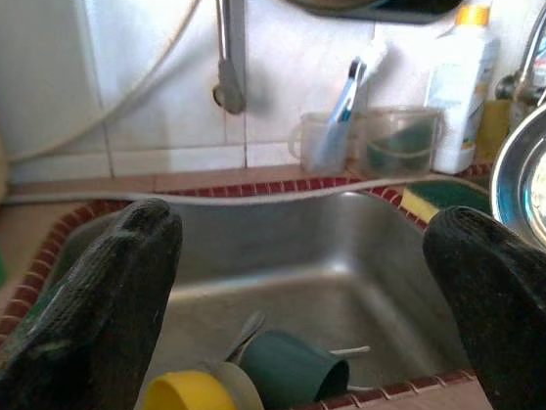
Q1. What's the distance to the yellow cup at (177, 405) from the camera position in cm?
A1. 30.5cm

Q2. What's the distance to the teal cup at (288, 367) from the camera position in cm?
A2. 37.6cm

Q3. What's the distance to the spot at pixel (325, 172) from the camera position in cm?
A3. 55.9cm

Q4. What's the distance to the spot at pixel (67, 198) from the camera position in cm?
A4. 47.0cm

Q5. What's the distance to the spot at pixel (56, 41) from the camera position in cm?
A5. 46.2cm

